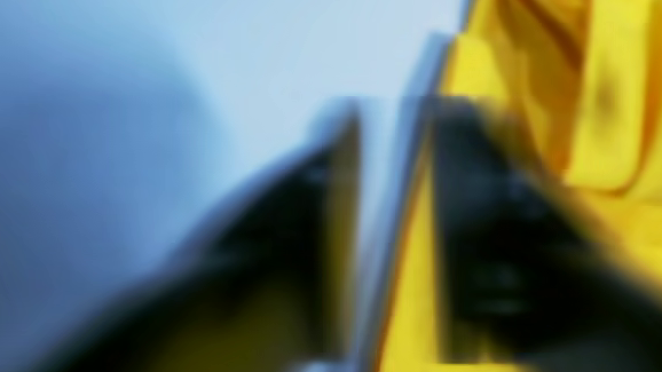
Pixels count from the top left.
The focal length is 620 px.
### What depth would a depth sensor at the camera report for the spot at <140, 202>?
Close to 19.5 cm.

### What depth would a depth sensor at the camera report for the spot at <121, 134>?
Close to 20.0 cm.

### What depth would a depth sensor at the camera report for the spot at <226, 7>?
Close to 20.7 cm.

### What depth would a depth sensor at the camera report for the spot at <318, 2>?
Close to 20.6 cm.

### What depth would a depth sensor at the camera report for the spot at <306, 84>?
Close to 20.0 cm.

